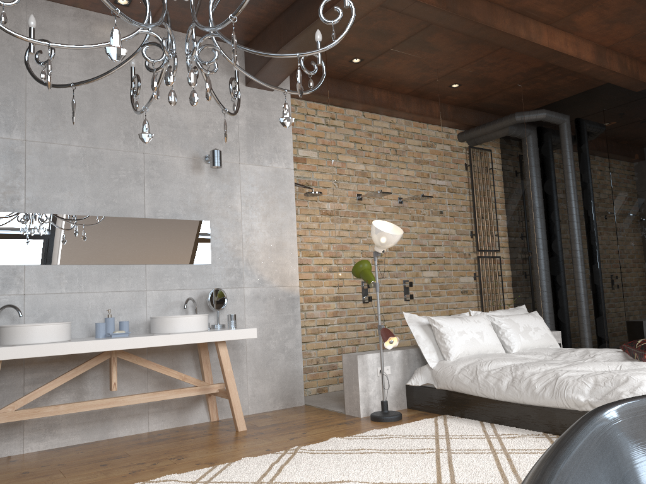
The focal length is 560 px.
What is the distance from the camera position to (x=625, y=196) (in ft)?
21.2

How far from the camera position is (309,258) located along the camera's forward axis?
5.91 meters

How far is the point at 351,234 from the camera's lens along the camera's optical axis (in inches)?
194

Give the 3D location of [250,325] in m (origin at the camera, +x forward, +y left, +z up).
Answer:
(4.97, 0.64, -0.74)

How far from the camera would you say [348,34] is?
5131mm

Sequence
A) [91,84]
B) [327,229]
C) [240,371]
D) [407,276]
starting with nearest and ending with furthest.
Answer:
1. [91,84]
2. [240,371]
3. [407,276]
4. [327,229]

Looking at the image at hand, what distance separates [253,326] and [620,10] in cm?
428

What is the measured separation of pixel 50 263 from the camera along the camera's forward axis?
4105 mm

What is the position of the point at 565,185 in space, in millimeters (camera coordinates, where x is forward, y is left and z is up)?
(6827, -2960, 689)

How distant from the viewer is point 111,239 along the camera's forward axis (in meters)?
4.37

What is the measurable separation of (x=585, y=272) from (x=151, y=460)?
17.6 ft

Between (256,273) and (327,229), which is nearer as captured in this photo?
(256,273)

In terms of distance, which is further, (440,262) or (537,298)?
(537,298)

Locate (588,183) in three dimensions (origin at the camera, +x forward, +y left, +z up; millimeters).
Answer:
(6841, -3244, 721)

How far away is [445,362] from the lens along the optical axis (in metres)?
4.54

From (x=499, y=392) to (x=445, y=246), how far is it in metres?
1.90

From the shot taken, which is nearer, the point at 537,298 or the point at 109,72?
the point at 109,72

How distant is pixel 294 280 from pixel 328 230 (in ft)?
3.35

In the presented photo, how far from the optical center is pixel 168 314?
4561 millimetres

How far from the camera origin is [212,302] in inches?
184

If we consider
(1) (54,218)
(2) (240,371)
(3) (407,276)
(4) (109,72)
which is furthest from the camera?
(3) (407,276)

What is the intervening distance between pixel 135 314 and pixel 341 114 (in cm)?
245

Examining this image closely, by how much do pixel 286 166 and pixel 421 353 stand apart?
2.14 meters
